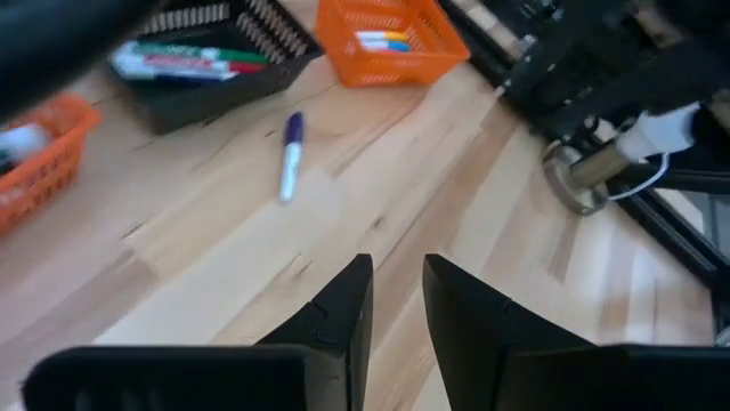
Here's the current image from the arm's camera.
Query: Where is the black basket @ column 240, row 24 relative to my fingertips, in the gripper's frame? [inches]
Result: 5.1 in left, 3.9 in up and 11.0 in forward
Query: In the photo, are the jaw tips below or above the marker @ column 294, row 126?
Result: below
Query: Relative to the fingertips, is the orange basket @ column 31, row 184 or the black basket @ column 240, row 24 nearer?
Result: the orange basket
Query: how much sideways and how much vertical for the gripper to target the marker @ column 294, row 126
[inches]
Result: 2.9 in left and 0.6 in up
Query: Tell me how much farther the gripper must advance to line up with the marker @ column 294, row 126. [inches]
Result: about 8.7 in
